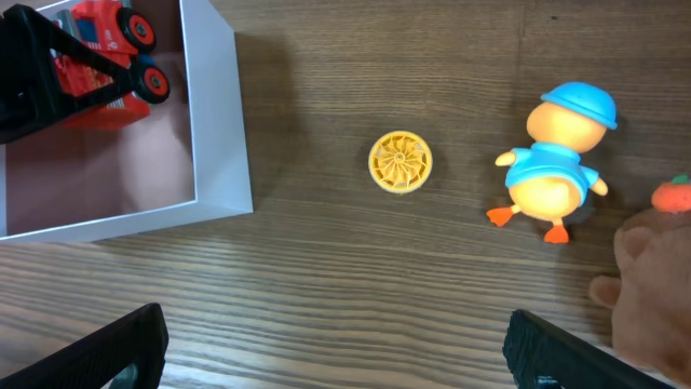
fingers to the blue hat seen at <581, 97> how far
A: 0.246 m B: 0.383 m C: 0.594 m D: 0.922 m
A
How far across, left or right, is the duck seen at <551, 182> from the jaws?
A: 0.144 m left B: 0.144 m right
B
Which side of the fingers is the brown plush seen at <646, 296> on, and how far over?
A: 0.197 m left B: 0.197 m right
B
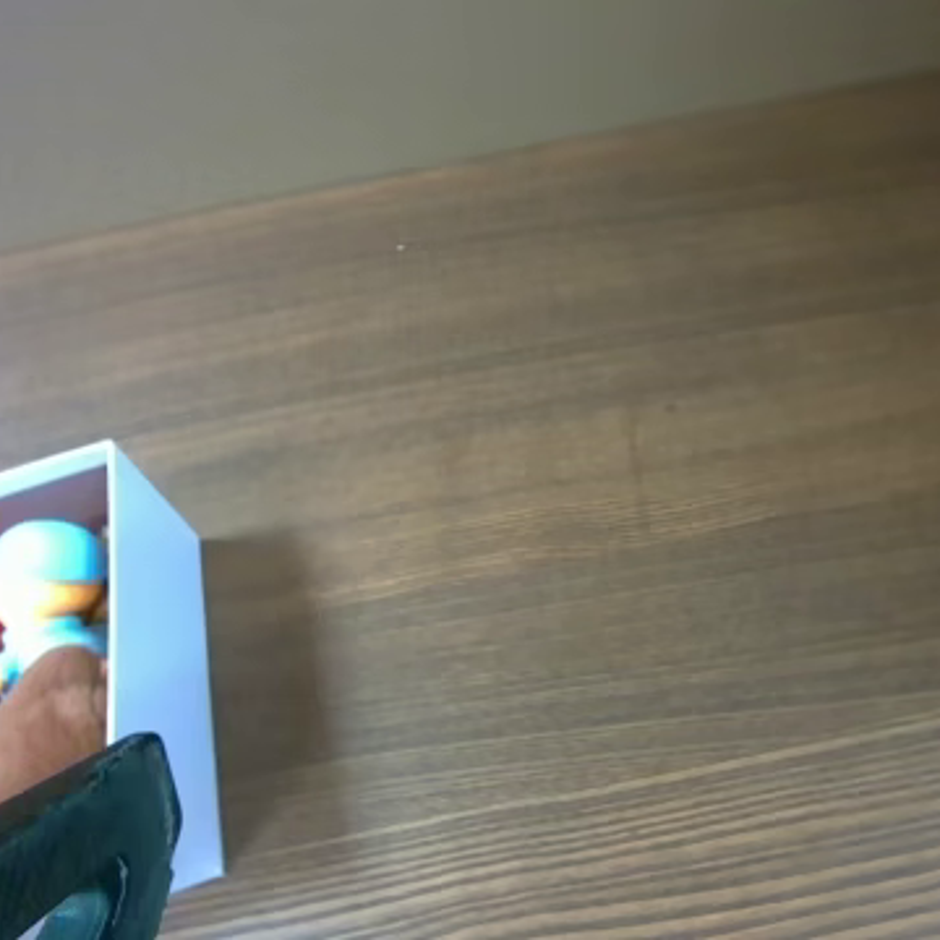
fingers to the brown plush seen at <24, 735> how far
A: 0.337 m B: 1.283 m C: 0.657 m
A
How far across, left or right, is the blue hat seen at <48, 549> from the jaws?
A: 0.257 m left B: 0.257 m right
A
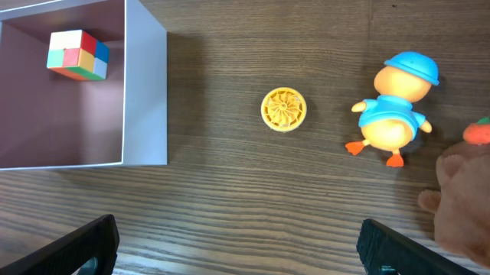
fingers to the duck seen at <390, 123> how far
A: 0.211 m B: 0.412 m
A
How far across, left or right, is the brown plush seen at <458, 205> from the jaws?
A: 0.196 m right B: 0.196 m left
A
